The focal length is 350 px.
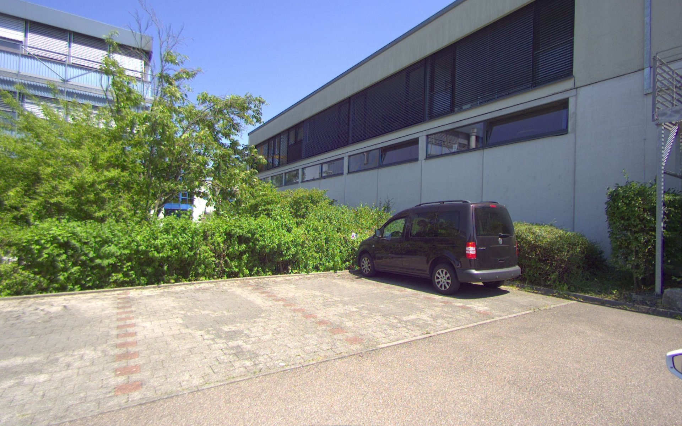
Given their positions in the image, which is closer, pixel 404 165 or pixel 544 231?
pixel 544 231

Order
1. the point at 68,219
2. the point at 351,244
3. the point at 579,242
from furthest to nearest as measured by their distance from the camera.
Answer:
the point at 351,244 → the point at 579,242 → the point at 68,219

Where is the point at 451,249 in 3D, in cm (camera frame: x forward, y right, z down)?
(696, 215, 64)

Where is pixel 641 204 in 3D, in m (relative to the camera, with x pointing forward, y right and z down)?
(6.50, 5.53, -0.20)

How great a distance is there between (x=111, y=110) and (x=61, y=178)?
9.01 ft

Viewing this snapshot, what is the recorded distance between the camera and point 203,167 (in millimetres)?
10425

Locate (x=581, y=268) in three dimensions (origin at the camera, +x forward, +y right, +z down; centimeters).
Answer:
(757, 515, 111)

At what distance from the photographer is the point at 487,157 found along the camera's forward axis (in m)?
11.7

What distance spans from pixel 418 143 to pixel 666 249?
8809 mm

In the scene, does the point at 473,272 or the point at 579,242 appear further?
the point at 579,242

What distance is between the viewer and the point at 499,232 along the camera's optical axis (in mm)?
7015

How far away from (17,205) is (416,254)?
820 centimetres

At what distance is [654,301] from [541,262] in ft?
6.52

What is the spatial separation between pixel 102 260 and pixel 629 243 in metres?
10.1

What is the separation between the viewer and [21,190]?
7.48 metres

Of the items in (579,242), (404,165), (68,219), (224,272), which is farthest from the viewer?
(404,165)

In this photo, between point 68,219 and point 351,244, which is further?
point 351,244

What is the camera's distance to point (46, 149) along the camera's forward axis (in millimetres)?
7531

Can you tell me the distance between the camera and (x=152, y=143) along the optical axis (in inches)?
315

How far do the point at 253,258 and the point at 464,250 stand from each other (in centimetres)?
505

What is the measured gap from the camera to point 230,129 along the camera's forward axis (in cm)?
1320

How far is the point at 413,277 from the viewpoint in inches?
344

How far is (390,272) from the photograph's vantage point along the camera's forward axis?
9606 millimetres
